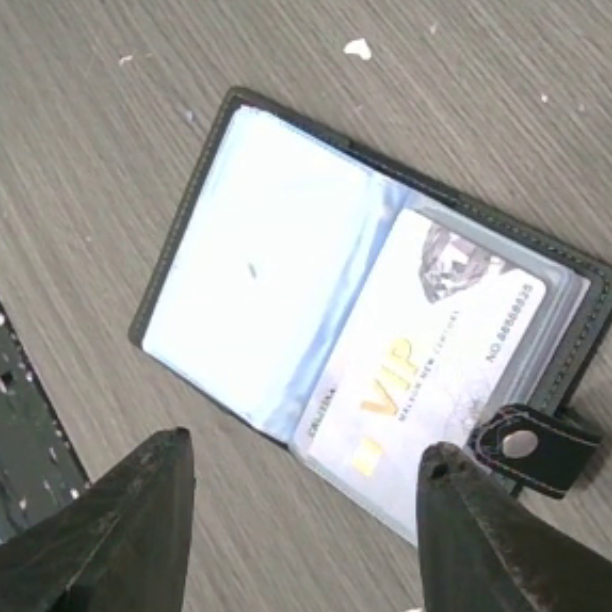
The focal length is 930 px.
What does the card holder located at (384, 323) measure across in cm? about 9.9 cm
